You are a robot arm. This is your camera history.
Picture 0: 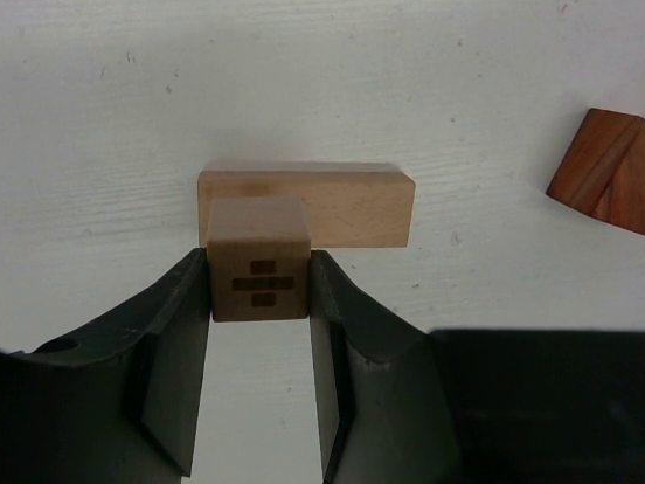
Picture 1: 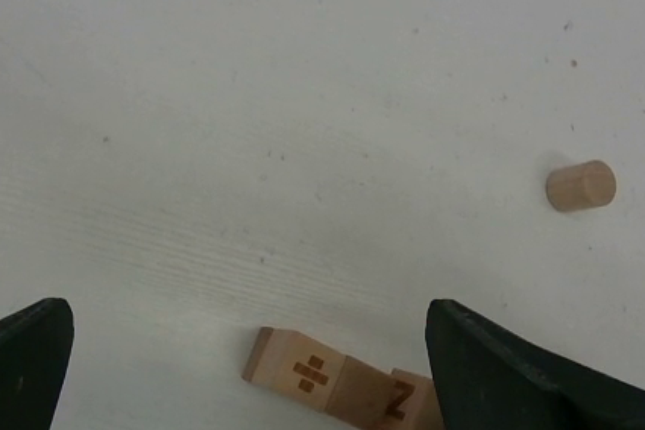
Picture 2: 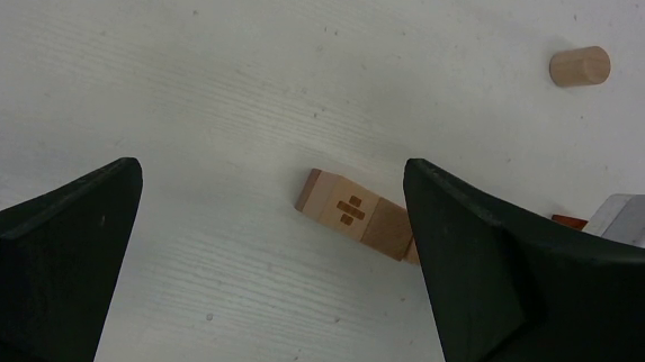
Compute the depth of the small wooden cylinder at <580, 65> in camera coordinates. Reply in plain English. The small wooden cylinder at <580, 65> appears at a camera distance of 33.3 cm.
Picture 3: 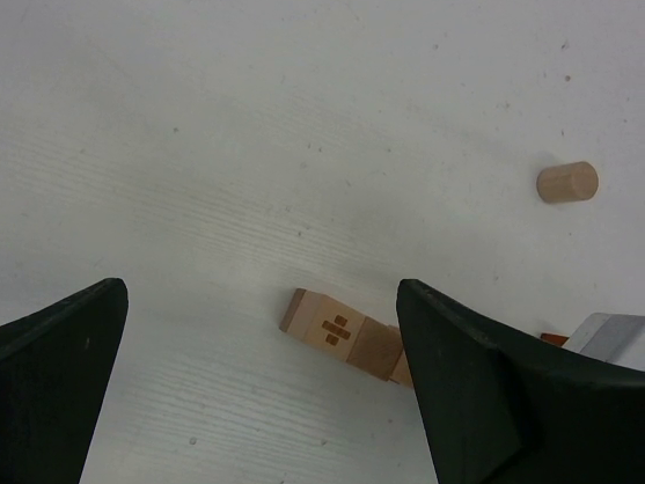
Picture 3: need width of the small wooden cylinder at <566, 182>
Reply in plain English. The real-world width of the small wooden cylinder at <566, 182> is close to 2.9 cm.
